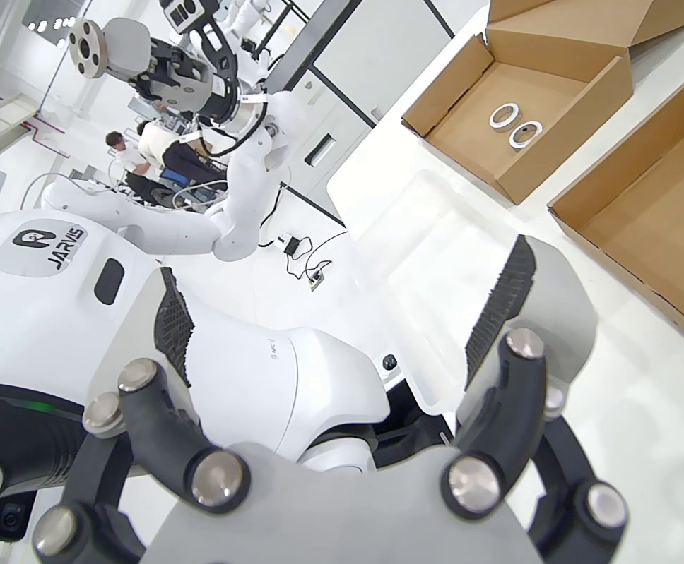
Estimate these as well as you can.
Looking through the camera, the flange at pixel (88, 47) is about 31.0 centimetres away.
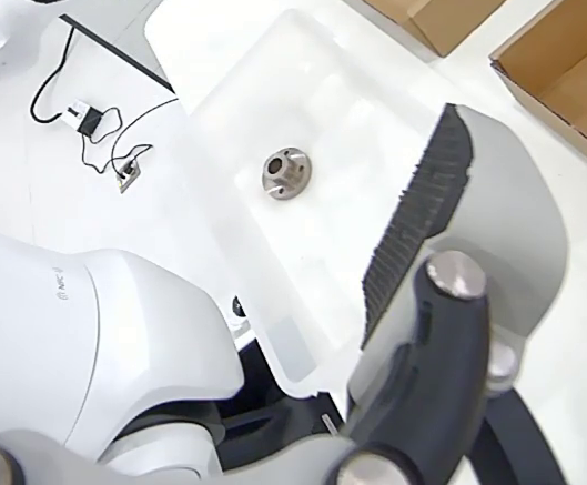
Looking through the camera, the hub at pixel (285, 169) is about 54.2 centimetres away.
